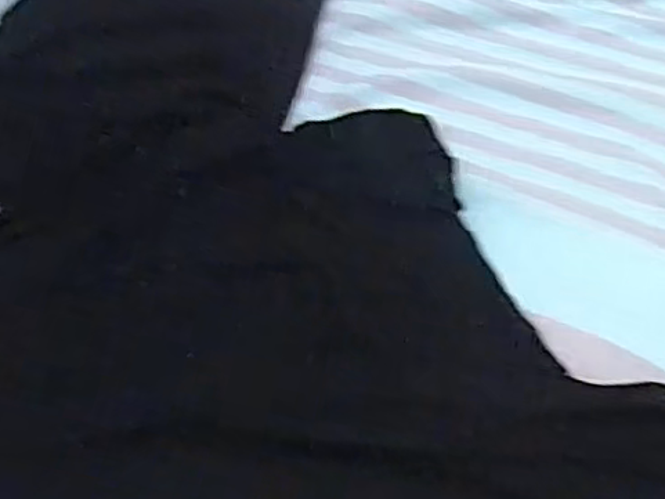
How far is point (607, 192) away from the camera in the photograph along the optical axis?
61.0 centimetres

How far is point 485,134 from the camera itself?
63.2 cm

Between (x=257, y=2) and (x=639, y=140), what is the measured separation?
36.3cm

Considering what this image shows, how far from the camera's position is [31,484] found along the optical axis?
1.753 ft

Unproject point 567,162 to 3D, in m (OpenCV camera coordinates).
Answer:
(0.181, -0.067, 0.622)

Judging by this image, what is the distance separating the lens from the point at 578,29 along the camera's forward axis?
0.692 meters

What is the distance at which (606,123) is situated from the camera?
2.096 ft

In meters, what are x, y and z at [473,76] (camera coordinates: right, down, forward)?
(0.116, -0.142, 0.667)

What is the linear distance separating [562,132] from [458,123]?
0.083 meters

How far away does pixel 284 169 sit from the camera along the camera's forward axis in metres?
0.618

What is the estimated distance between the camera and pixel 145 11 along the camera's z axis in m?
0.727

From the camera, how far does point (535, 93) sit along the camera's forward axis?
655 millimetres

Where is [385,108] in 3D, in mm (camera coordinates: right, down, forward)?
(42, -113, 656)

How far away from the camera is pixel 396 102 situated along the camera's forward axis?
0.657 m

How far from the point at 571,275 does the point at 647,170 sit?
114 mm
